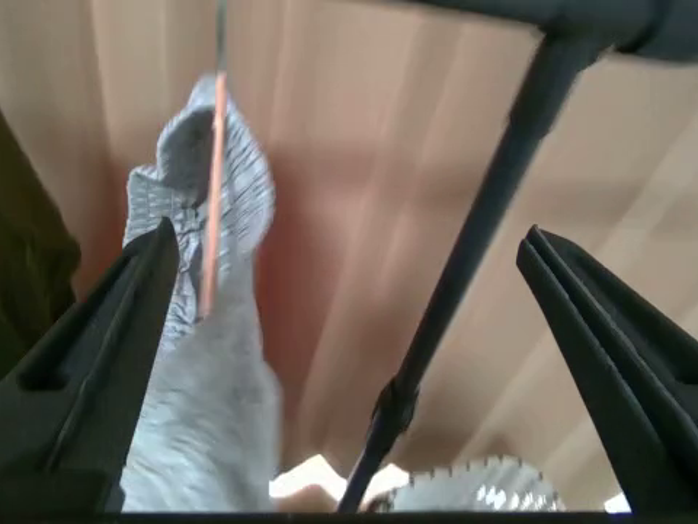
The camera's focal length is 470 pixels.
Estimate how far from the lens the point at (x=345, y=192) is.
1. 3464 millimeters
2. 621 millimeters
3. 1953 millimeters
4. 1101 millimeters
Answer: 2
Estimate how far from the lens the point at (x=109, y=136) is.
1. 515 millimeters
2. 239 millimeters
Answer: 1
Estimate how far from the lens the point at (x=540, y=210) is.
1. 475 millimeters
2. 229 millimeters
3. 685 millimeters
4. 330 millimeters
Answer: 3
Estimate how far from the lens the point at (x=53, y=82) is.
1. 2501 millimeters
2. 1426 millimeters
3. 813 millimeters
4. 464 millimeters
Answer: 4
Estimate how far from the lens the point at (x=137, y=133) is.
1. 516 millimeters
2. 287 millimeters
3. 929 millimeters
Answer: 1
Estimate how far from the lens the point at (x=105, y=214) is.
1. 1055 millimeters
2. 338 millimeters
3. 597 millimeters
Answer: 3
